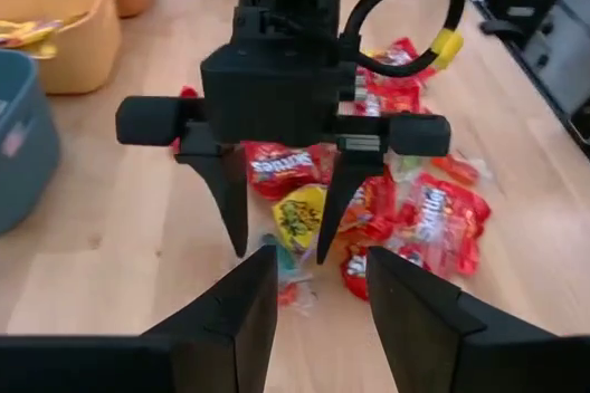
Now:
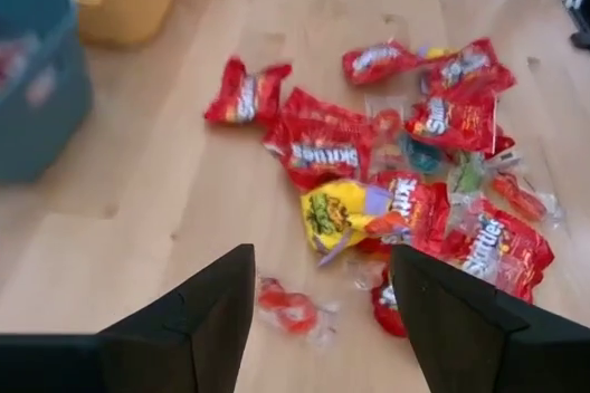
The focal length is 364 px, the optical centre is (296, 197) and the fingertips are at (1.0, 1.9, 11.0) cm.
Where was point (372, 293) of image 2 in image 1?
[341, 267]
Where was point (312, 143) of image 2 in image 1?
[268, 155]
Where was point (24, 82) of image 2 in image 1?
out of view
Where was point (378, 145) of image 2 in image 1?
[325, 144]
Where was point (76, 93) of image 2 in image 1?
[45, 142]
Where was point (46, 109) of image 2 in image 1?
[20, 161]
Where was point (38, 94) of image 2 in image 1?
[12, 148]
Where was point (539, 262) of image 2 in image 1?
[479, 218]
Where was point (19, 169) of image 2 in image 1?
[2, 219]
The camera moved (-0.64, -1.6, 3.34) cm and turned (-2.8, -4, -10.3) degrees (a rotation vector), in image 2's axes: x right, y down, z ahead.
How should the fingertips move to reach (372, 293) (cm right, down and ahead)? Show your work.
Match in image 1: (341, 267)
Lens distortion: small
Corrected for the turn = (341, 267) rotated by (2.8, 4, 10.3) degrees = (355, 259)
Parallax in y = 259 - 293 = -34 px
Pixels from centre = 259 - 197 = 62 px
Depth = (focal length * move down - pixels from centre * move ahead) / parallax = (364 * (-1.6) - 62 * 3.34) / (-34) = (-582.4 - 207.08) / (-34) = -789.48 / (-34) = 23.2 cm
Right of the camera = (x - centre x) * depth / focal length = (372 - 296) * 23.2 / 364 = 4.8 cm
Down from the camera = (y - centre y) * depth / focal length = (293 - 197) * 23.2 / 364 = 6.1 cm
Offset = (right, down, depth) - fingertips = (4.8, 6.1, 23.2) - (1.0, 1.9, 11.0) = (3.8, 4.2, 12.2) cm
Would closing now pinch that exact spot? no
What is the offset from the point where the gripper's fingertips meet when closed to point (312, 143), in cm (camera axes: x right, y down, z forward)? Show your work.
Match in image 1: (268, 155)
Lens distortion: small
Corrected for the turn = (268, 155) rotated by (2.8, 4, 10.3) degrees = (303, 135)
Parallax in x = 303 - 312 = -9 px, too small to triangulate
Estimated depth ~ 28.6 cm
Right of the camera = (x - centre x) * depth / focal length = (312 - 296) * 28.6 / 364 = 1.3 cm
Down from the camera = (y - centre y) * depth / focal length = (143 - 197) * 28.6 / 364 = -4.2 cm
Offset = (right, down, depth) - fingertips = (1.3, -4.2, 28.6) - (1.0, 1.9, 11.0) = (0.3, -6.1, 17.6) cm
Would closing now pinch that exact spot? no
